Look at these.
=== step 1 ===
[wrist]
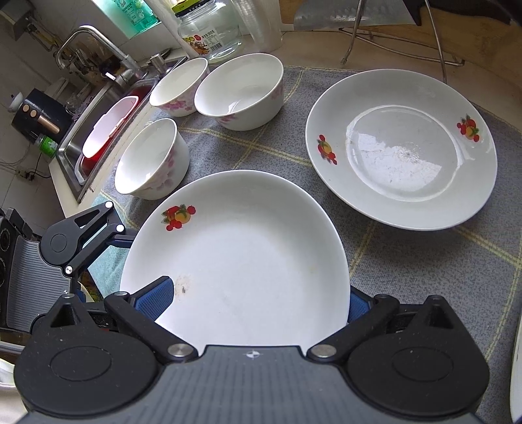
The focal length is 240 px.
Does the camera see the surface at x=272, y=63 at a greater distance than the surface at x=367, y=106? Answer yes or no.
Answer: yes
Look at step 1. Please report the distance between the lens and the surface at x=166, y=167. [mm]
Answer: 254 mm
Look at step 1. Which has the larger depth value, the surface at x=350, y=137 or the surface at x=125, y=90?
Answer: the surface at x=125, y=90
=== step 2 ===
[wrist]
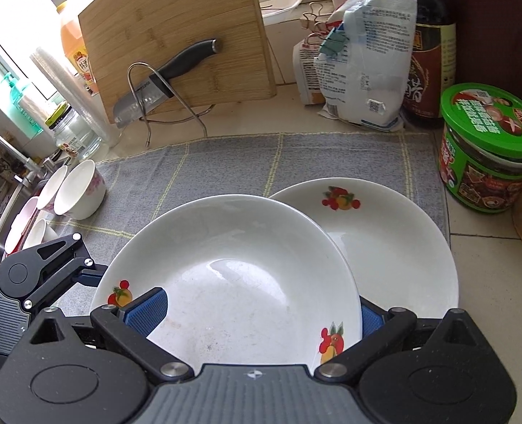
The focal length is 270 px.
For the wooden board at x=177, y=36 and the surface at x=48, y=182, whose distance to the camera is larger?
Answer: the surface at x=48, y=182
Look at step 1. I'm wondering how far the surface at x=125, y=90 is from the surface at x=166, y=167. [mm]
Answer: 576 mm
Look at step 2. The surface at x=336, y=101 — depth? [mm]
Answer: 290 mm
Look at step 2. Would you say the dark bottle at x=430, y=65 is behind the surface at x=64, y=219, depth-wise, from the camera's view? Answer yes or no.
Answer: no
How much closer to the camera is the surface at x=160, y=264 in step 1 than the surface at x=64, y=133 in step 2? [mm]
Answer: 333 mm
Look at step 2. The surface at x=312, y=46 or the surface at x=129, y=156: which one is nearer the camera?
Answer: the surface at x=312, y=46
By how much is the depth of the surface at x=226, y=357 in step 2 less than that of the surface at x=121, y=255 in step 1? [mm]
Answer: 150 mm
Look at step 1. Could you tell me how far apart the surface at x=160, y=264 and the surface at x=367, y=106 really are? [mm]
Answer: 235 mm
